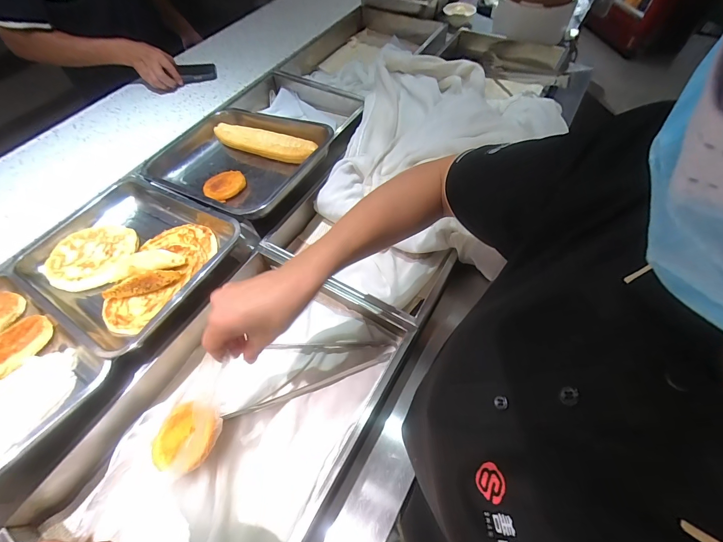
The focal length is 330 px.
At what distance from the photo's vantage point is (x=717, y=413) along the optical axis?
0.387 feet

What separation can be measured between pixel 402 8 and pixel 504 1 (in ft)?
1.001

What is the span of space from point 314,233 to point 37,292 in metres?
0.443

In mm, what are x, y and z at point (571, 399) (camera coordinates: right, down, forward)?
(111, 68, 178)

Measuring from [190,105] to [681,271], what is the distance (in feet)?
3.275

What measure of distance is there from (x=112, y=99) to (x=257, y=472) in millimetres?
943

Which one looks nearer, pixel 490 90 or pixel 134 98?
pixel 134 98

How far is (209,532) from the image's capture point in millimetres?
399

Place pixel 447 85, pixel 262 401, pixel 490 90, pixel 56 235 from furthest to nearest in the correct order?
pixel 490 90
pixel 447 85
pixel 56 235
pixel 262 401

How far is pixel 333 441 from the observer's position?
0.455m

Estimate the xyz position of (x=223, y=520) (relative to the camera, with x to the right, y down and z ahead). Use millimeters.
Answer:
(-172, 310, 409)

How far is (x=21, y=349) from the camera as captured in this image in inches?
17.77

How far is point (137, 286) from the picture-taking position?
0.485 metres

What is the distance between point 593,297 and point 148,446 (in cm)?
54.2

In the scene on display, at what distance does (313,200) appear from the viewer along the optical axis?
2.096 ft

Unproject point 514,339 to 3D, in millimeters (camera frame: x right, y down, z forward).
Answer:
(105, 47, 230)

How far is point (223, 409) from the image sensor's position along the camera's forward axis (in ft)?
1.562

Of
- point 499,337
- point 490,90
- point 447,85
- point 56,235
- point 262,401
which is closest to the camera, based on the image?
point 499,337

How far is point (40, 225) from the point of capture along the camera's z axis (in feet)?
2.245

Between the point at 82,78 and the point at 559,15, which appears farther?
the point at 559,15

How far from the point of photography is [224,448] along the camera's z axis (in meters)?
0.450

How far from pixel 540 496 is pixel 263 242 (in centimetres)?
49.3

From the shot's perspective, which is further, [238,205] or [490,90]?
[490,90]
